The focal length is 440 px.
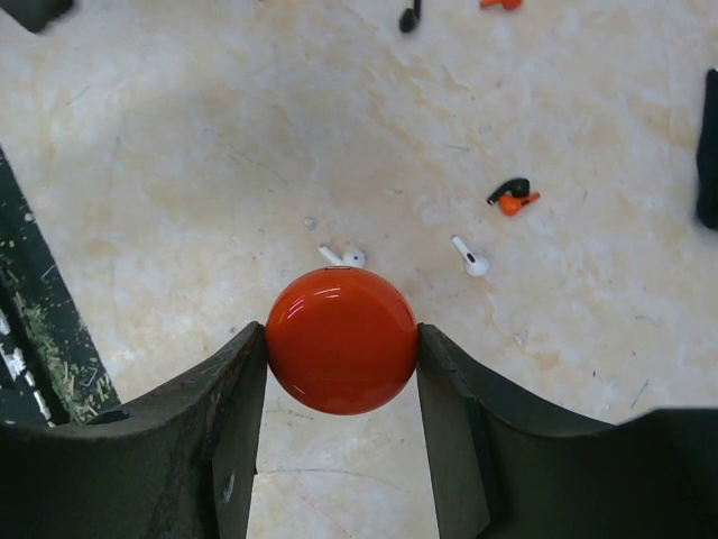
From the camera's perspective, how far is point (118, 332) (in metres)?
0.290

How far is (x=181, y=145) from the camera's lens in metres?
0.302

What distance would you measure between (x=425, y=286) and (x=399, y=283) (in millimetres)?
19

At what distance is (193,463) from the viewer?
72 mm

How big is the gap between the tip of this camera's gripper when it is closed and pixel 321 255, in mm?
162

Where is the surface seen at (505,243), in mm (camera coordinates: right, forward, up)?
(107, 320, 22)

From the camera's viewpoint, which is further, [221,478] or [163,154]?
[163,154]

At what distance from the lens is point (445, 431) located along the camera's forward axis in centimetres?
10.4

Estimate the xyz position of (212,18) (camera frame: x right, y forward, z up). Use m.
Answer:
(-0.104, 0.310, 0.181)

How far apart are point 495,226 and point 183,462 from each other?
290 mm

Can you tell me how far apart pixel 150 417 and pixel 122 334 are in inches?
9.86

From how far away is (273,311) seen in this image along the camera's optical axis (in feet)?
0.436

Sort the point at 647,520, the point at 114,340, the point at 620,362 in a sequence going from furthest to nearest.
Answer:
1. the point at 620,362
2. the point at 114,340
3. the point at 647,520

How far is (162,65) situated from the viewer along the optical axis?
30.4 cm

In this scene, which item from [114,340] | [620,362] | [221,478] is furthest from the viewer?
[620,362]

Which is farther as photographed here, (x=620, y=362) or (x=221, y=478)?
(x=620, y=362)

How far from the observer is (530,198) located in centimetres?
31.7

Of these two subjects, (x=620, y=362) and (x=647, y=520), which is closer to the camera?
(x=647, y=520)

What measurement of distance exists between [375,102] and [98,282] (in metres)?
0.228

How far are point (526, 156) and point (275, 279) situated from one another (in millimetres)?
205

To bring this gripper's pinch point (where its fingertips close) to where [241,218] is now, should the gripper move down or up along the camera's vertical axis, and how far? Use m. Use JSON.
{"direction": "up", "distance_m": 0.058}

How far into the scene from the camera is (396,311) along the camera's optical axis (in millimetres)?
131

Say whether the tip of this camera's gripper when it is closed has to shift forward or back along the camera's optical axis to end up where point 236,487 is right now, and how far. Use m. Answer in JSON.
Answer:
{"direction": "back", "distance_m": 0.050}

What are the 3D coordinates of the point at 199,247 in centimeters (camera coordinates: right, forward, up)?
(-10.9, 29.9, 1.7)

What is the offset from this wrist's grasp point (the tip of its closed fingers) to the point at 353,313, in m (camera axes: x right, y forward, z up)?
(0.002, -0.021, 0.008)

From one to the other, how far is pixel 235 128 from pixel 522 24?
0.231 meters

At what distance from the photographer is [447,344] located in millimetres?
123
